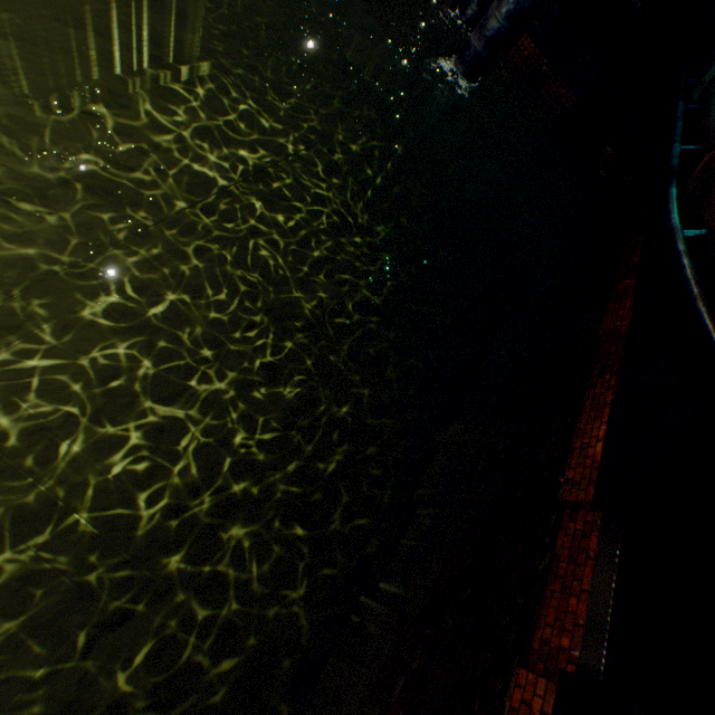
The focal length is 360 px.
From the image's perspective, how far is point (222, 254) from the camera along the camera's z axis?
25.5ft

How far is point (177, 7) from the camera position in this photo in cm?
679

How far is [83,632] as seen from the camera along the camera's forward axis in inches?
194

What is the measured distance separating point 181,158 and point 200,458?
6.41m

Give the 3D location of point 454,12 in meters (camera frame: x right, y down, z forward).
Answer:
(2.40, -8.55, 8.87)

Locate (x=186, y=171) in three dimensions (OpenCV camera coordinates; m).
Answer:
(-3.75, -4.07, 7.82)

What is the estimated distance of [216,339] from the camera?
7285 mm

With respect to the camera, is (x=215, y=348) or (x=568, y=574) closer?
(x=568, y=574)

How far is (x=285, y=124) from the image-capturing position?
9.74 metres

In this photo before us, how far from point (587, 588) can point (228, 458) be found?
558 centimetres

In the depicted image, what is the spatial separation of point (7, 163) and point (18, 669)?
7.46 m

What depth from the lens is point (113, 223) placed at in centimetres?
676

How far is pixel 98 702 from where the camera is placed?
469cm

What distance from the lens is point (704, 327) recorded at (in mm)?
2910

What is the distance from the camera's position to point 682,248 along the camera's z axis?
317 centimetres

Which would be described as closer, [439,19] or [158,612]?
[158,612]

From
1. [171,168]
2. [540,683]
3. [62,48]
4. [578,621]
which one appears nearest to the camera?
[540,683]

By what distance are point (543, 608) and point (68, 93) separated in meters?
10.5

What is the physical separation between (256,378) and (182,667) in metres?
4.64

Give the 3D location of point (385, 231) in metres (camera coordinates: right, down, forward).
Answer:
(0.85, -3.73, 10.61)

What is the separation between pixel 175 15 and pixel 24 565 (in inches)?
383

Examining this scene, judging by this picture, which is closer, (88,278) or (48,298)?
(48,298)

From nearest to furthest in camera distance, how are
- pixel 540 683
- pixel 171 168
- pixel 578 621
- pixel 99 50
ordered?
pixel 540 683
pixel 578 621
pixel 99 50
pixel 171 168
